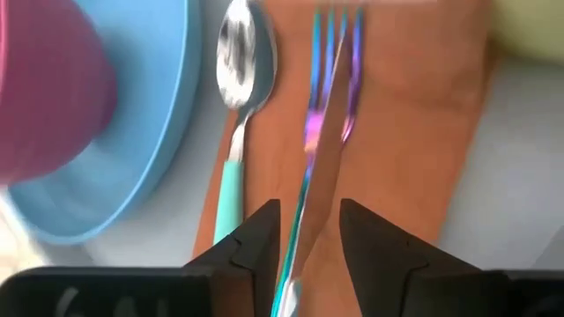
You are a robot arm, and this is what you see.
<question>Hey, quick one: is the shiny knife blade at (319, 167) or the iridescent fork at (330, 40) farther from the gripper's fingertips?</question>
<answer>iridescent fork</answer>
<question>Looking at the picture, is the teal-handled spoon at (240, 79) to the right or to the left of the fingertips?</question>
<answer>left</answer>
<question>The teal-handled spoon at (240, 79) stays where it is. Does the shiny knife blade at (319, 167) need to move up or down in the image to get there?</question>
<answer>up</answer>
